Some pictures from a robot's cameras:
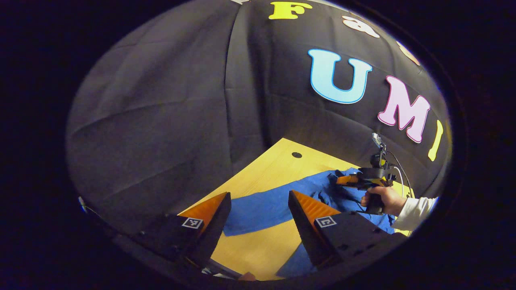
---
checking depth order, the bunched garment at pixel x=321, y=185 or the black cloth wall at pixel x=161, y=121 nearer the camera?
the bunched garment
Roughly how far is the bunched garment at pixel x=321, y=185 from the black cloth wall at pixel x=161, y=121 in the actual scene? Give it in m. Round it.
0.78 metres
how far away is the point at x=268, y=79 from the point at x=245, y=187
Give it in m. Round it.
0.66 metres
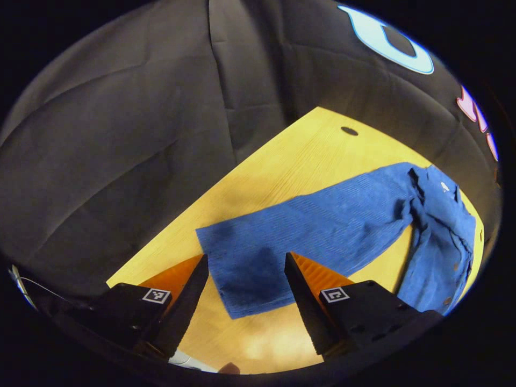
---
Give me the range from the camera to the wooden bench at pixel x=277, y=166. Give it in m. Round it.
0.29 metres
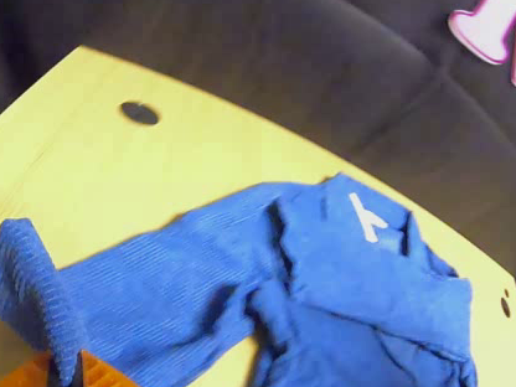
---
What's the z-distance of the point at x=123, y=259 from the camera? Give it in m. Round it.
0.31 metres
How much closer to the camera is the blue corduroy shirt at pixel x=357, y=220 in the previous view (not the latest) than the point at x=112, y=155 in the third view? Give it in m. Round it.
0.20 metres
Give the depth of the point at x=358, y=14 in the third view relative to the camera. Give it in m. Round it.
0.52 metres
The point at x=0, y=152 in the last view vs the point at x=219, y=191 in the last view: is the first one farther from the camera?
no
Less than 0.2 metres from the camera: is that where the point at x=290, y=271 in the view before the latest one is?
yes
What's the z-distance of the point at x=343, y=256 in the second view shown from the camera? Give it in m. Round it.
0.18 metres
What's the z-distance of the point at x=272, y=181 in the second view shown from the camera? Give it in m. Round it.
0.27 metres
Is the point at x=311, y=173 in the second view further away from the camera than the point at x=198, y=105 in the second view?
no
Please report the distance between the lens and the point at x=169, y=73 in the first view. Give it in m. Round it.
0.41 metres
